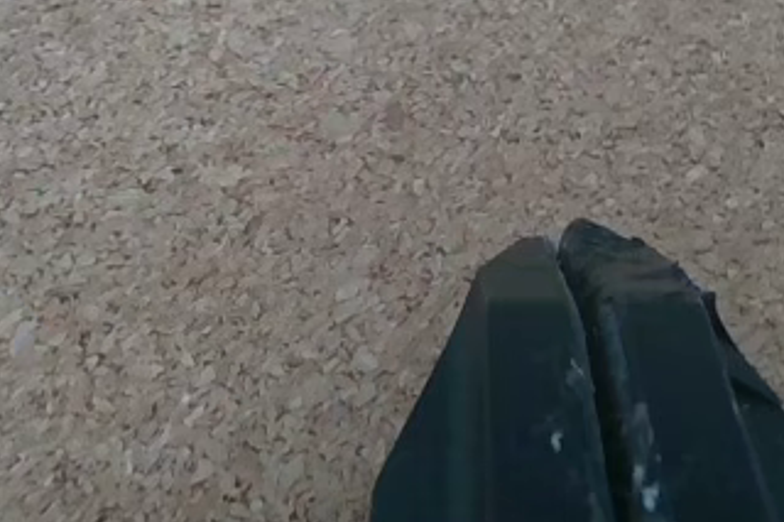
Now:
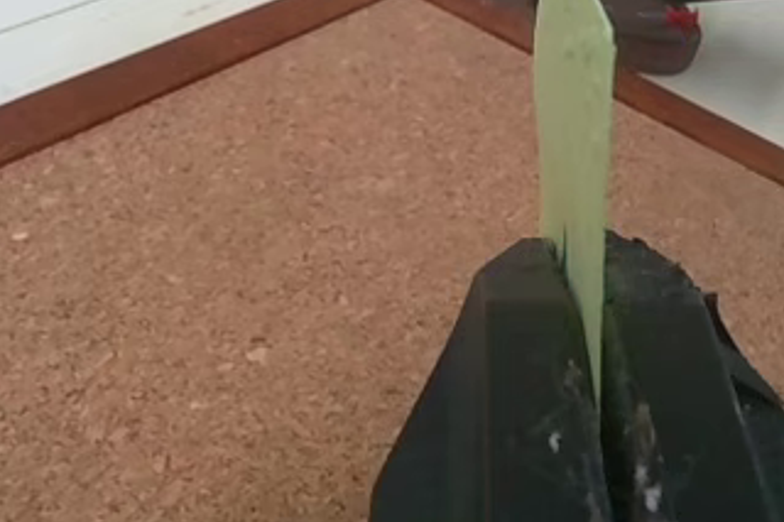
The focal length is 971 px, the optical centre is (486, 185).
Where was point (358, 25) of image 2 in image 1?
out of view
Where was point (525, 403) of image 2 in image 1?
on the gripper
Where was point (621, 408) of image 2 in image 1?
on the gripper
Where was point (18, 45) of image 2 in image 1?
out of view
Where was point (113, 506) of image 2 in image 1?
out of view
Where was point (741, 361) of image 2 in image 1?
on the gripper
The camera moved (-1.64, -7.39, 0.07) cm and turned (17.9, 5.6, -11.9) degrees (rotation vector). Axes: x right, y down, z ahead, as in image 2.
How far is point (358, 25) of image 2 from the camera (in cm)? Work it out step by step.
Same point in image 1: out of view, so can't triangulate
Depth ≈ 31.4 cm
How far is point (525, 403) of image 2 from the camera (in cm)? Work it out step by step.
Same point in image 1: it moves with the camera, so can't triangulate
Depth ≈ 6.6 cm
